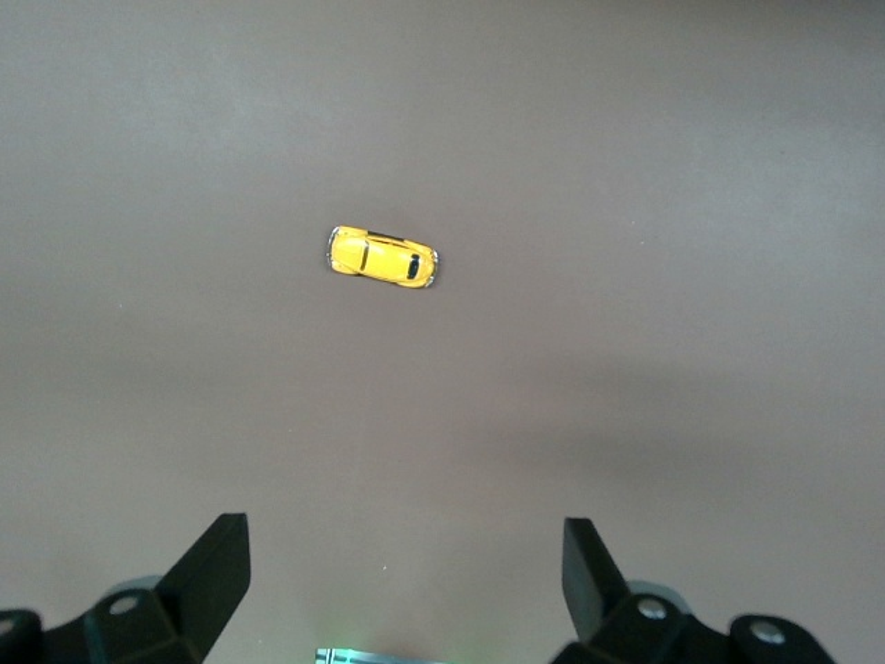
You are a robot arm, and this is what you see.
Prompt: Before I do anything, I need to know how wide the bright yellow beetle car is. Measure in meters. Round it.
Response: 0.04 meters

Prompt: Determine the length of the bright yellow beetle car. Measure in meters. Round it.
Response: 0.11 meters

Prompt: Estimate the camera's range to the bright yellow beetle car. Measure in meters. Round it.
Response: 0.53 meters

